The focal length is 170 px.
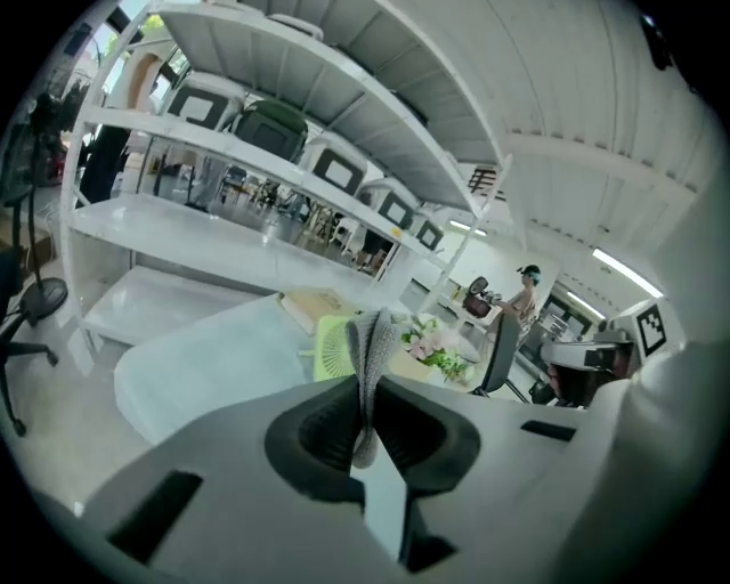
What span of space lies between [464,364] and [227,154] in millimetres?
889

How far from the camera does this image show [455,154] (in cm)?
108.8

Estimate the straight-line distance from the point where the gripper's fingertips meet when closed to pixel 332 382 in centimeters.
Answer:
3.3

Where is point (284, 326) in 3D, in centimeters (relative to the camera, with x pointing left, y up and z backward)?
(20.5, -9.4, -41.0)

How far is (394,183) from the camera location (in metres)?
0.813

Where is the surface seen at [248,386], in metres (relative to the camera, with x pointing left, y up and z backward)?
(0.195, -0.160, -0.232)

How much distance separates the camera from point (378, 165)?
1.107 m

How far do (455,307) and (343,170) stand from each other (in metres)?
1.876

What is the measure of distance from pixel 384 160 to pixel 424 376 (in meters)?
1.288

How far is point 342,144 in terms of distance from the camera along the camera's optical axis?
2.062 feet

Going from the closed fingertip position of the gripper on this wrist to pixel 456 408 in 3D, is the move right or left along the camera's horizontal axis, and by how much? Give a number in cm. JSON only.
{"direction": "right", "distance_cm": 3.1}

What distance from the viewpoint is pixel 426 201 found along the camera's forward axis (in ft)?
4.598

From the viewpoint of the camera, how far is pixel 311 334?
1.427 feet

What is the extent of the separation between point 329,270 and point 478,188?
4.917 meters

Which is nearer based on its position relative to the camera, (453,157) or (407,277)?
(453,157)

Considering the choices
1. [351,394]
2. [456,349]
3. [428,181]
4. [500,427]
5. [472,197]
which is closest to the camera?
[500,427]

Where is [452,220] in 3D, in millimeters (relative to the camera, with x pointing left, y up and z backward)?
(-2695, 2157, -4787)

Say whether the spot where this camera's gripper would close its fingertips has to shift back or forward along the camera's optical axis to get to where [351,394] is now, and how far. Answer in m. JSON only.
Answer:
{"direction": "back", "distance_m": 0.024}

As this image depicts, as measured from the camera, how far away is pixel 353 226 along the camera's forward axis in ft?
12.840

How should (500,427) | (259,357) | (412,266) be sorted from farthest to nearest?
(412,266)
(259,357)
(500,427)

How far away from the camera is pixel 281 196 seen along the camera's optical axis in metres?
4.340

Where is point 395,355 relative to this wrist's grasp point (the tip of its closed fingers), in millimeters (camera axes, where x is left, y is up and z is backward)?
(-76, -130, -351)

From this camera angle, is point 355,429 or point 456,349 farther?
point 456,349

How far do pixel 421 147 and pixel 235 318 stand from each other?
965 millimetres

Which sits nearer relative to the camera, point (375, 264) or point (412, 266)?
point (412, 266)

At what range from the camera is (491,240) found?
13.767ft

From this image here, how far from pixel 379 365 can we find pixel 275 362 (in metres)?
0.302
